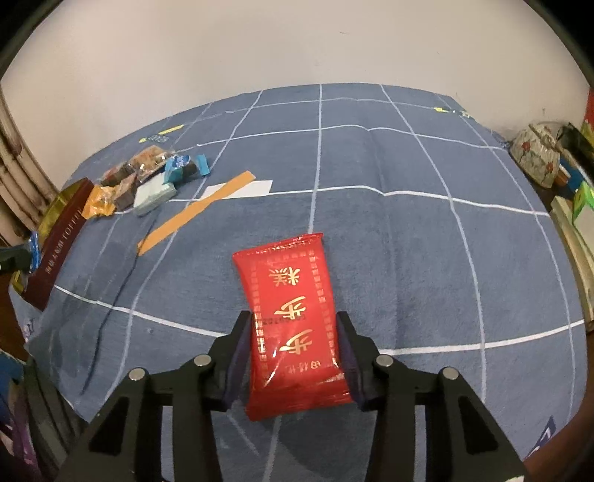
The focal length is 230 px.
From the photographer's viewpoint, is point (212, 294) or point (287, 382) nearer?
point (287, 382)

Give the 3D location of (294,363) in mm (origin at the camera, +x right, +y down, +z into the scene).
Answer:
(1, 52, 104)

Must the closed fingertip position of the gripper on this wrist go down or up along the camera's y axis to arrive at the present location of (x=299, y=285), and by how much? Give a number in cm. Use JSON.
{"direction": "up", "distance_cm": 2.1}

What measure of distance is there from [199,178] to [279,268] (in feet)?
0.56

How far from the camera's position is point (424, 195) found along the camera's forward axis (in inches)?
6.70

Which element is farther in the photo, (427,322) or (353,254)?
(353,254)

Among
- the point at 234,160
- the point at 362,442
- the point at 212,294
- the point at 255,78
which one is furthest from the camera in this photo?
the point at 255,78

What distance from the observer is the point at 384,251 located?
14.8 centimetres

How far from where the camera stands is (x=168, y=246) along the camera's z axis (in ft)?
0.60

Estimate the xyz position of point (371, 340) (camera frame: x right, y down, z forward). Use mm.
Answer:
(34, 37, 91)

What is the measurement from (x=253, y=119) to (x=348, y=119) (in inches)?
5.76

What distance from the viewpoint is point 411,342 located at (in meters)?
0.11

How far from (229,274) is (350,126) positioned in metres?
0.23

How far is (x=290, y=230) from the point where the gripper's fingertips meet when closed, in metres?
0.07

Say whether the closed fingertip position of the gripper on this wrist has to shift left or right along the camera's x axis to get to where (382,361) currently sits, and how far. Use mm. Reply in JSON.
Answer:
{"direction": "right", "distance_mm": 33}

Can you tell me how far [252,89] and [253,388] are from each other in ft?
1.76

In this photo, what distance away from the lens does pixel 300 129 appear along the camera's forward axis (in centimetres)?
26.1

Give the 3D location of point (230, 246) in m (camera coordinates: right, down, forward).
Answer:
(-0.048, -0.008, 0.170)

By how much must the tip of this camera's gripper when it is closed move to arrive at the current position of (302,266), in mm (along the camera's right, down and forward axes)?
(5, -31, 3)

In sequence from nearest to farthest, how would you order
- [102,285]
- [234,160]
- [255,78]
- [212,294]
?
[212,294] < [102,285] < [234,160] < [255,78]

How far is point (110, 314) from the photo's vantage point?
0.15m

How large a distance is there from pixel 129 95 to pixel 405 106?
66.9 centimetres

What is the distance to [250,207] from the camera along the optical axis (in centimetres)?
19.1

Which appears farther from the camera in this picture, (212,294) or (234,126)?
(234,126)

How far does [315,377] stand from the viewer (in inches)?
3.95

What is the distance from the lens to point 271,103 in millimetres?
341

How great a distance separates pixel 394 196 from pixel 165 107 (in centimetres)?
59.6
